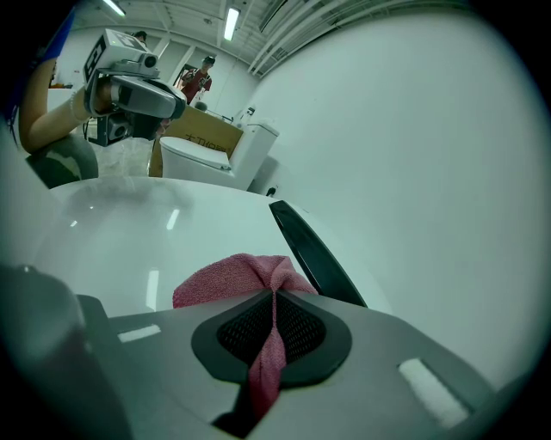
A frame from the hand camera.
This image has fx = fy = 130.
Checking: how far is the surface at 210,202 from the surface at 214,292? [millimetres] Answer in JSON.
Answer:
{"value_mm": 150}
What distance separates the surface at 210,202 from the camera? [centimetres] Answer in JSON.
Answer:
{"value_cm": 20.1}
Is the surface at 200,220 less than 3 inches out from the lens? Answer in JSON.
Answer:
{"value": false}
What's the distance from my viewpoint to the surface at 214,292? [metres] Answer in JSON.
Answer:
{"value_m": 0.099}
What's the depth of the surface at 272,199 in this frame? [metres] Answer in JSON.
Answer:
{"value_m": 0.318}
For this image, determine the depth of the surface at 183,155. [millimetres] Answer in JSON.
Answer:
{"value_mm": 518}
